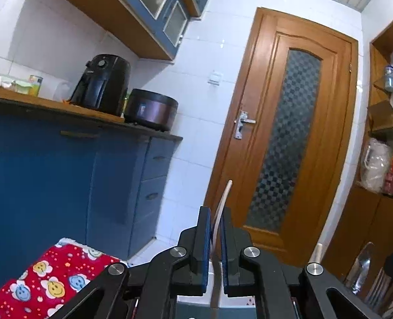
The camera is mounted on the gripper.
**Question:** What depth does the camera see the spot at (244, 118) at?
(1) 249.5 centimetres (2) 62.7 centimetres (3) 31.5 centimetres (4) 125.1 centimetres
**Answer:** 4

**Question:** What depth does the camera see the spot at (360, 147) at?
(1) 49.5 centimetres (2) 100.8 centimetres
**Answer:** 2

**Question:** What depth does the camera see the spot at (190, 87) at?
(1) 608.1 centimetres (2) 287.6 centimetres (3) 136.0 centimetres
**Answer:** 3

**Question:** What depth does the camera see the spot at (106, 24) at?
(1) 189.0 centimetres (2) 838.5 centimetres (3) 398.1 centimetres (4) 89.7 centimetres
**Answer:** 4

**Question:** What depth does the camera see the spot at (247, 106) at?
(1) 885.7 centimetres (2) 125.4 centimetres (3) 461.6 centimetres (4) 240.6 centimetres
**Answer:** 2

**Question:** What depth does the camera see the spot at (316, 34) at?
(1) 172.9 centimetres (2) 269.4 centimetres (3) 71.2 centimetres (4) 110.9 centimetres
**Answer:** 4

